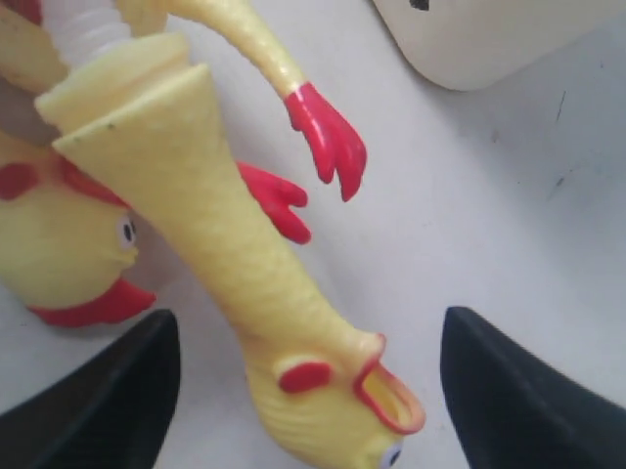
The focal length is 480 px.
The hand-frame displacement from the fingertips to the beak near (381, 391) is 2.2 cm to the right, 3.0 cm down and 1.8 cm forward.
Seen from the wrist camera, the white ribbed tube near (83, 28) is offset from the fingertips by 4.8 cm to the left.
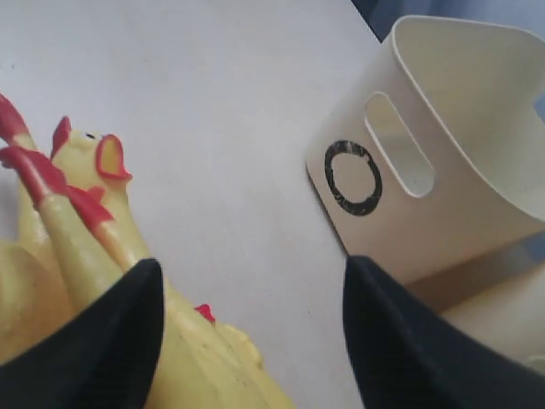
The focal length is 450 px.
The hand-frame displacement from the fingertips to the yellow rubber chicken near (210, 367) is 1.5 cm to the left, 5.4 cm down and 2.9 cm forward.
